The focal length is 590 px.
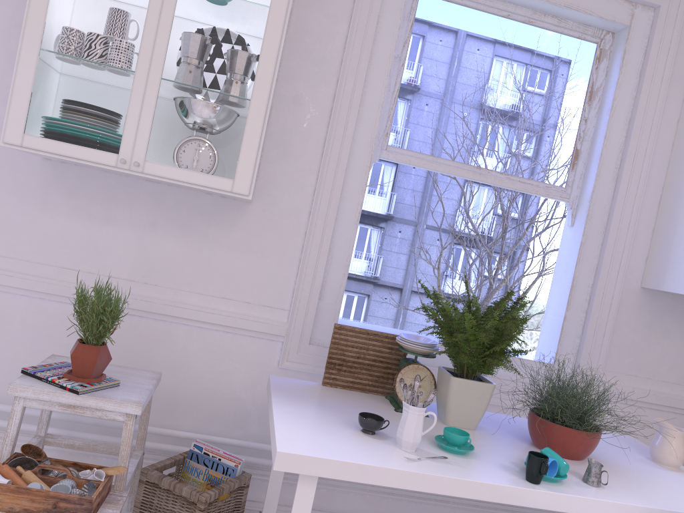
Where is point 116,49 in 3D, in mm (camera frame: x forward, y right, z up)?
(1944, -740, 680)

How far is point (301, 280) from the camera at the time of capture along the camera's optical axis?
247 cm

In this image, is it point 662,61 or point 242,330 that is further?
point 662,61

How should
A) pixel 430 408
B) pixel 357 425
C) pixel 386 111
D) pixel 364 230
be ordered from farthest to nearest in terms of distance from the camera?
pixel 364 230, pixel 386 111, pixel 430 408, pixel 357 425

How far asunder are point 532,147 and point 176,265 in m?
1.68

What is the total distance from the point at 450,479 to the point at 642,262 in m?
1.68

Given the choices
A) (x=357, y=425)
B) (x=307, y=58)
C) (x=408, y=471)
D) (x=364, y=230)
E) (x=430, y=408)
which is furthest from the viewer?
(x=364, y=230)

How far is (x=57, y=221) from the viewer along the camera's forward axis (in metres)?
2.32

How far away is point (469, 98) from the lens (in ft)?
8.82

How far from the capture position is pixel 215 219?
2412 millimetres

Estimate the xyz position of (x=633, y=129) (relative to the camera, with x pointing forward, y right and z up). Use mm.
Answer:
(2658, 1308, 568)

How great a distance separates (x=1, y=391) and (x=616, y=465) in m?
2.29

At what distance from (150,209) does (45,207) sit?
1.30ft

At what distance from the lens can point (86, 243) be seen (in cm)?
235

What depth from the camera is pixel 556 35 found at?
2730 millimetres

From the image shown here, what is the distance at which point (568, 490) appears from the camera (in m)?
1.64

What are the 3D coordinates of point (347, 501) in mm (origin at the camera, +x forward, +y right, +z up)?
(2554, 22, -1056)

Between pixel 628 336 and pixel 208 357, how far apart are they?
188cm

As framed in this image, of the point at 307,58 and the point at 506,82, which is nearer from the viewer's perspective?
the point at 307,58

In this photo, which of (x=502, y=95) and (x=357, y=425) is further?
(x=502, y=95)

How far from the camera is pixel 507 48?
8.86 ft

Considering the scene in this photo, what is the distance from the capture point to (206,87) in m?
1.99

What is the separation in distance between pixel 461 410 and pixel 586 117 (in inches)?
62.1
